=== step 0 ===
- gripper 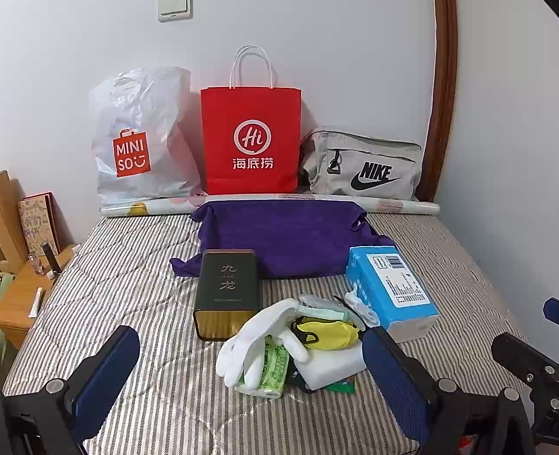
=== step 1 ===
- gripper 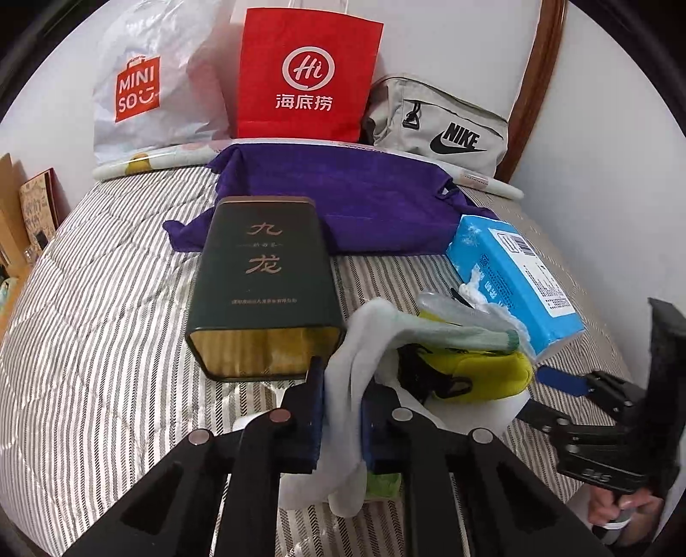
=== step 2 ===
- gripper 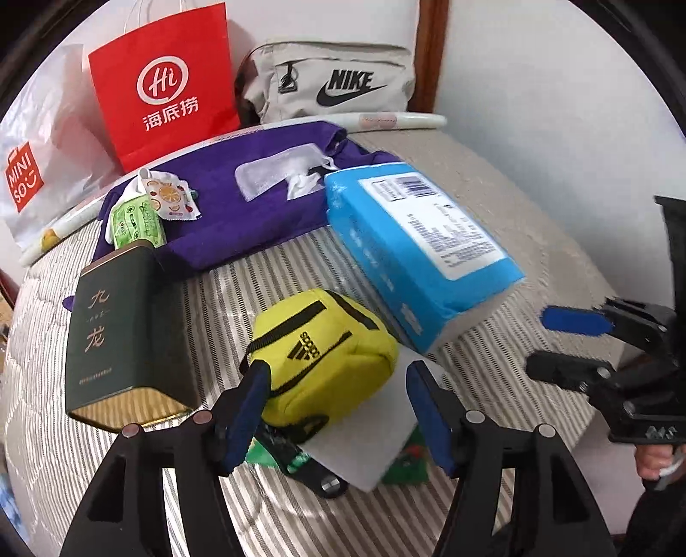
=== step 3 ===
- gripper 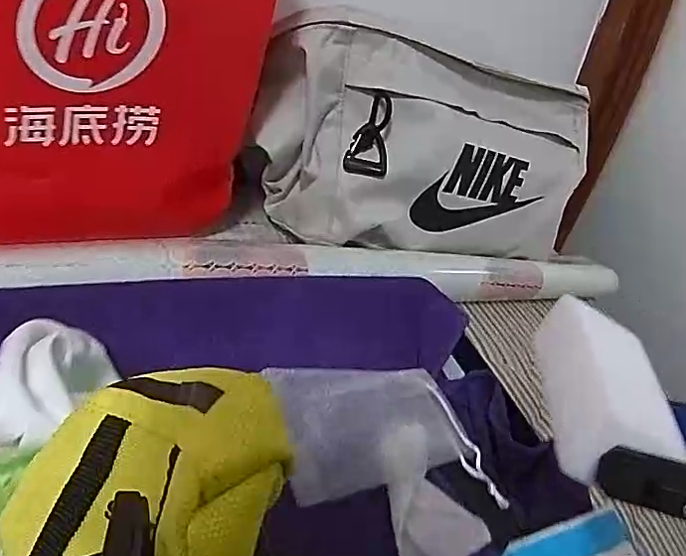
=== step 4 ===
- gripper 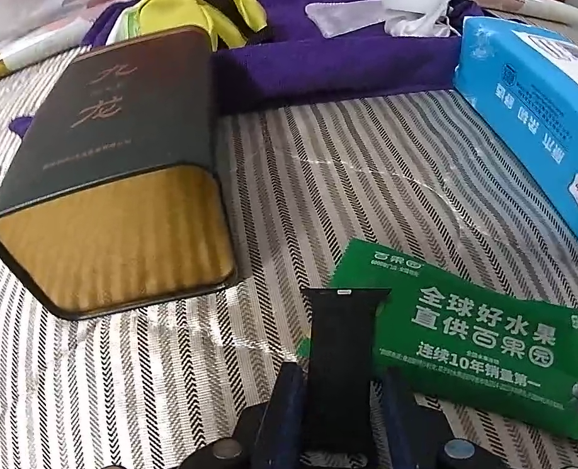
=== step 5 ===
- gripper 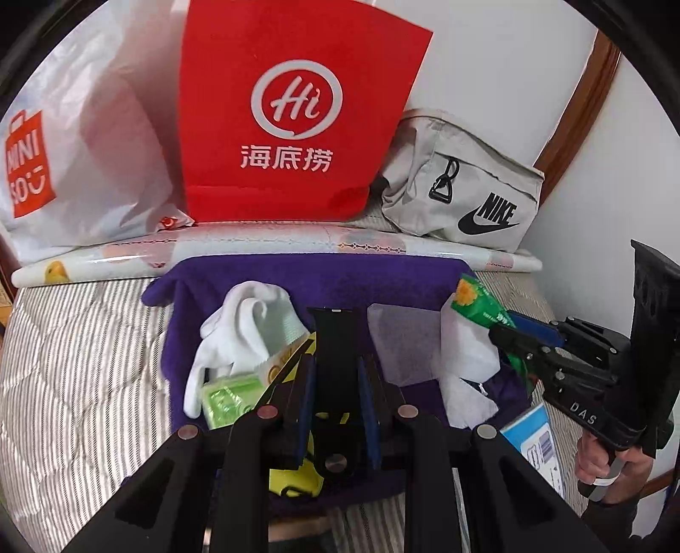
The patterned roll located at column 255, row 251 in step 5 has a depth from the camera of 23 centimetres.
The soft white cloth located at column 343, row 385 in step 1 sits 10 centimetres from the camera.
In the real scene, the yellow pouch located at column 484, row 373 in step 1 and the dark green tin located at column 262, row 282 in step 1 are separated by 12 centimetres, point to point.
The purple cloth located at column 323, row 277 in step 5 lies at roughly 25 centimetres from the camera.
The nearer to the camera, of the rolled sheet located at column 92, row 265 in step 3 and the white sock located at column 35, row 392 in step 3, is the white sock.
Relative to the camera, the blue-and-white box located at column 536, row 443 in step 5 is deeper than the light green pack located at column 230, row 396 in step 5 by 2 centimetres.
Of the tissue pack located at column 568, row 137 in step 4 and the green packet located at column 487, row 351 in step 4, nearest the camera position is the green packet.
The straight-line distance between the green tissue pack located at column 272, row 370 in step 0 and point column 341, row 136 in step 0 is 57 centimetres.
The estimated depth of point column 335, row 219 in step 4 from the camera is 17 centimetres.
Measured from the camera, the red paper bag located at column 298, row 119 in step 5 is 21 centimetres away.
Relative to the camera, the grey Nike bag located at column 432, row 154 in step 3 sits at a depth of 46 centimetres.
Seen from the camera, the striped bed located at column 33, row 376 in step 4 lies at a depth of 12 centimetres.
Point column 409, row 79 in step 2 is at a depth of 39 centimetres.
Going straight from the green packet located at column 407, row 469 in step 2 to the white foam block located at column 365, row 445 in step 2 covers 4 centimetres.
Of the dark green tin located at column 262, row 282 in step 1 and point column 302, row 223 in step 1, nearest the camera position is the dark green tin located at column 262, row 282 in step 1.
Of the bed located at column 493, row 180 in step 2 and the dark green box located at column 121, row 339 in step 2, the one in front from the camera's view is the dark green box.
